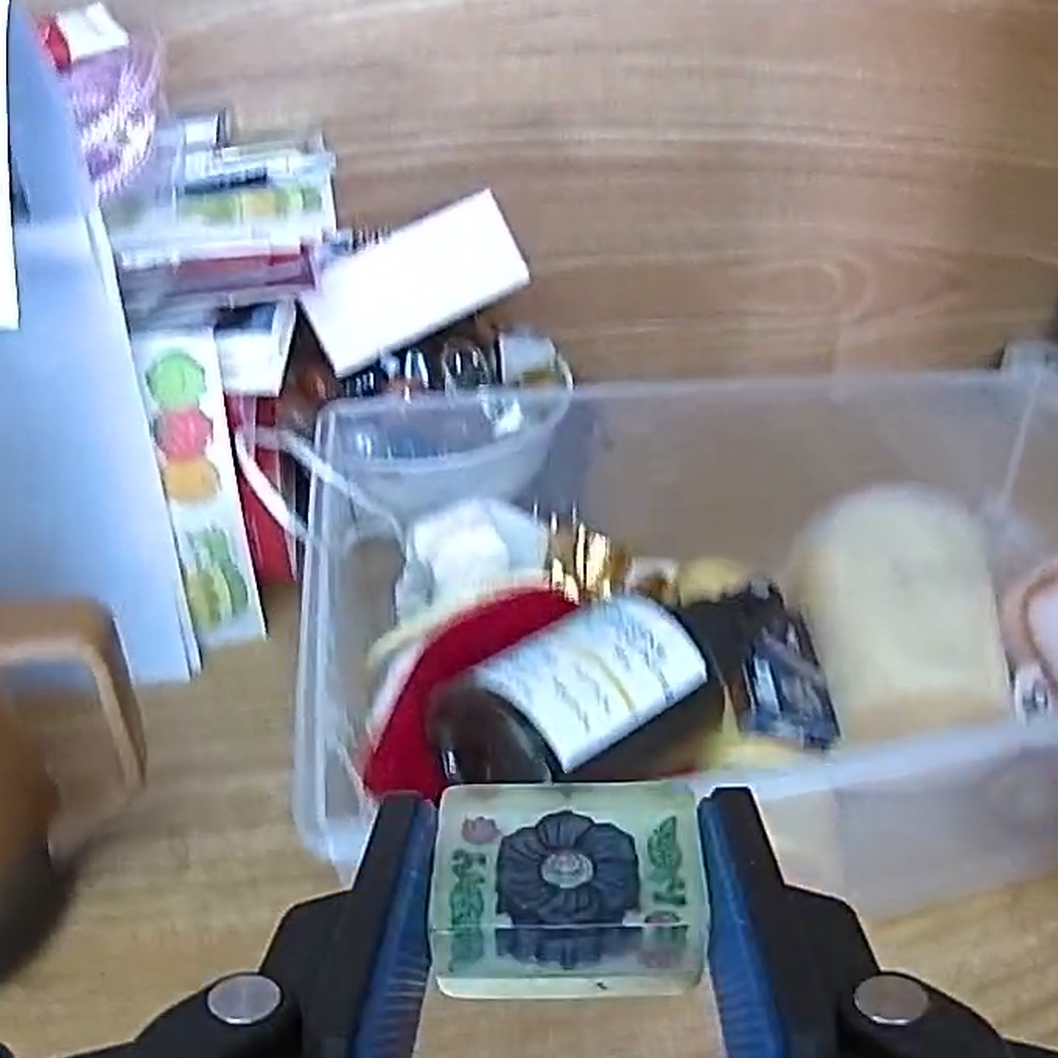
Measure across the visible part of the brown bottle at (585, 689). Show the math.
Real size ~ 6.0 cm
Edge pixels: (436, 696), (724, 683)
Apparent size = sqrt((724 - 436)**2 + (696 - 683)**2) = 288 px
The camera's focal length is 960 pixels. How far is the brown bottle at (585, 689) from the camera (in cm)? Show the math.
Depth = focal length * real size / apparent size = 960 * 6.0 / 288 = 20.0 cm
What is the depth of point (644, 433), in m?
0.302
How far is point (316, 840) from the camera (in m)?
0.160
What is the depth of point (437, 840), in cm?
11.7
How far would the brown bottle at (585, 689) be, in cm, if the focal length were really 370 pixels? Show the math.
Depth = focal length * real size / apparent size = 370 * 6.0 / 288 = 7.7 cm
